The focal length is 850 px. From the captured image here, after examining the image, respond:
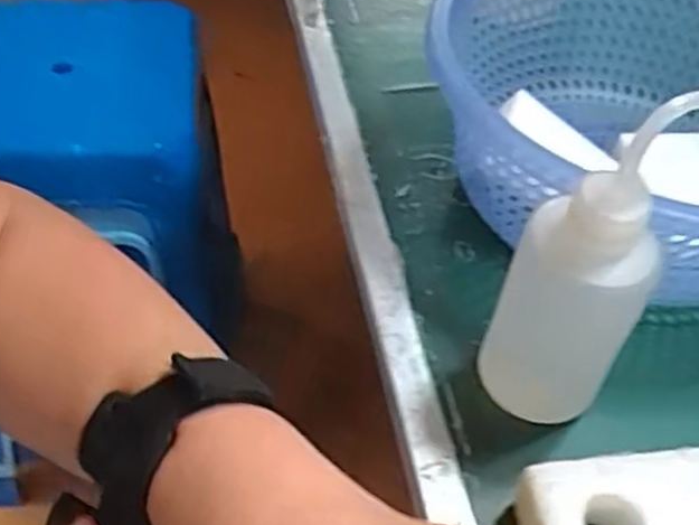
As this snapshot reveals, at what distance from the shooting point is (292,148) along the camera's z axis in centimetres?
172.0

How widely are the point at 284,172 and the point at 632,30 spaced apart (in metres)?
1.18

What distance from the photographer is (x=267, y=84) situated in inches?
69.55

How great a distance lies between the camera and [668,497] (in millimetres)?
370

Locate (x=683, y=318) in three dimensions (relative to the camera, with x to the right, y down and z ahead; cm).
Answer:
(19.0, 3.2, 48.5)

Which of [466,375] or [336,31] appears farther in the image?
[336,31]

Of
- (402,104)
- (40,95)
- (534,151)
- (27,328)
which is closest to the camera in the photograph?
(27,328)

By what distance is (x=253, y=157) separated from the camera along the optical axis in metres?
1.77

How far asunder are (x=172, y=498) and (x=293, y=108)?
149.4 centimetres

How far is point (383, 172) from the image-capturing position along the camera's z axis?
540 mm

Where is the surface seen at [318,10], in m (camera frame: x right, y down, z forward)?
(-0.024, -0.193, 0.649)

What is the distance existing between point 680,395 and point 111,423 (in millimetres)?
299

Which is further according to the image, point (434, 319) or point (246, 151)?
point (246, 151)

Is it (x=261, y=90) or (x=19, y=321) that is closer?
(x=19, y=321)

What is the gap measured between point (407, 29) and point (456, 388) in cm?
33.0

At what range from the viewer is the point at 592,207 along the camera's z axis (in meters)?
0.35

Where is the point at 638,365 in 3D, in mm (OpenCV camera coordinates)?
(155, 55, 458)

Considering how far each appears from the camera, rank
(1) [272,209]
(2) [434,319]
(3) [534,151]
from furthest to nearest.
1. (1) [272,209]
2. (2) [434,319]
3. (3) [534,151]

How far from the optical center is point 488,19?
1.825 feet

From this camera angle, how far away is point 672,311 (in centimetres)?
48.5

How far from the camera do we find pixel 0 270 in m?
0.33

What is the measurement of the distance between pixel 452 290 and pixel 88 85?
20.89 inches

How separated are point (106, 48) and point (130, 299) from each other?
0.62m
